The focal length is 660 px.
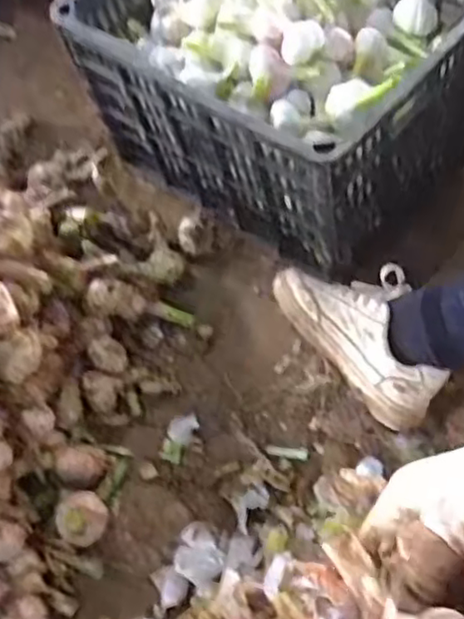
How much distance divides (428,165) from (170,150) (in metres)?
0.338

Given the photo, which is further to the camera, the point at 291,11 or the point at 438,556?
the point at 291,11

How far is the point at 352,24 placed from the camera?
0.844 m

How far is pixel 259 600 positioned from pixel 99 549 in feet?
0.651

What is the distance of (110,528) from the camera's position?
725mm

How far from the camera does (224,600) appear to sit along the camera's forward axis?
624 millimetres

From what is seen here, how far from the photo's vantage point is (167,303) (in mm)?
880

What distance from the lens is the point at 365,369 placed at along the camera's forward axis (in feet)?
2.333

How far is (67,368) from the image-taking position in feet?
2.606

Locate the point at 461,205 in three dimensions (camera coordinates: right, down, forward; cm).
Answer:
(31.2, -13.5, 89.7)

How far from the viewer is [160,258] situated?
2.933ft

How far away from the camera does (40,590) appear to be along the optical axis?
67.6 centimetres

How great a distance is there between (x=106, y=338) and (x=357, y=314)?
317mm

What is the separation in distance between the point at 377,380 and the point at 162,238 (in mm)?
374

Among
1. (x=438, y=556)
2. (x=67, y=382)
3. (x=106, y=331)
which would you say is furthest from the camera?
(x=106, y=331)

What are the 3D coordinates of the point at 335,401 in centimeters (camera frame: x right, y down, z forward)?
(12.6, 11.3, 77.5)

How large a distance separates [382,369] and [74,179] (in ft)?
1.875

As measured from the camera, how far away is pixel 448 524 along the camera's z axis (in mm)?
291

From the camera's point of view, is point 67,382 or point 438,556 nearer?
point 438,556

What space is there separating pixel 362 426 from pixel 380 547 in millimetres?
415

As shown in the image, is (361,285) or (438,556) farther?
(361,285)

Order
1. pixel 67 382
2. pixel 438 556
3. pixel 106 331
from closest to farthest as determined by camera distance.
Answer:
1. pixel 438 556
2. pixel 67 382
3. pixel 106 331

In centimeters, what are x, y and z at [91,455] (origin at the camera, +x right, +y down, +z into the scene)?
(-16.0, 17.2, 76.4)
